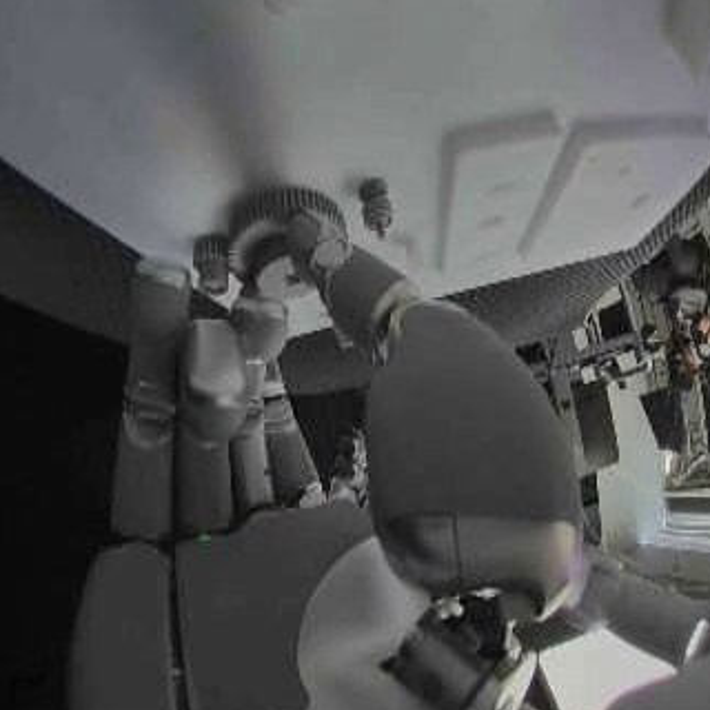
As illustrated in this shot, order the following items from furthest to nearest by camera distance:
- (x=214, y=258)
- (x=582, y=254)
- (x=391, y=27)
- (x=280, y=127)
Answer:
(x=582, y=254) > (x=214, y=258) > (x=280, y=127) > (x=391, y=27)

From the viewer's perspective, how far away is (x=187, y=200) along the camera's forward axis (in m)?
0.112

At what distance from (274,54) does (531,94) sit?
94 mm

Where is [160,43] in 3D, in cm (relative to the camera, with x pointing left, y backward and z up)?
(5.2, -5.3, 6.9)

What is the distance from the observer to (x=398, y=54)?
7.4 cm

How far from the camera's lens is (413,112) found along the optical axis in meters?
0.094

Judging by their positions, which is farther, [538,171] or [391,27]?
[538,171]

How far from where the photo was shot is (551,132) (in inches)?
3.91

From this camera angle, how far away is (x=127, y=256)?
5.41 inches

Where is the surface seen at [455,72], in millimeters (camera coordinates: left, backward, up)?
(-36, -80, 75)

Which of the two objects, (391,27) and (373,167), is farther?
(373,167)

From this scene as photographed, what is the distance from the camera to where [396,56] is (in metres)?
0.074

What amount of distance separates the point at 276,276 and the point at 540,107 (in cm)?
13.1

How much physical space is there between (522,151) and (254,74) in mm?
110

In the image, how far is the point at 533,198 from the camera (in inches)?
5.65

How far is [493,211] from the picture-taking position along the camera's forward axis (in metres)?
0.149

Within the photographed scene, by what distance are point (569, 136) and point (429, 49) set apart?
8.2cm

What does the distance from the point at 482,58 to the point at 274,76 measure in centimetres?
6.8

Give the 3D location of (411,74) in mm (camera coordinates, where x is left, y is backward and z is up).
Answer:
(-20, -80, 73)

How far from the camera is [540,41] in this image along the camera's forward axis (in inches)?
2.62

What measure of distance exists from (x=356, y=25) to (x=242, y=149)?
56mm

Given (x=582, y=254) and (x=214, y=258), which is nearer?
(x=214, y=258)

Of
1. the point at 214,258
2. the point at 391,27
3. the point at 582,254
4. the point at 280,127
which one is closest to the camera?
the point at 391,27
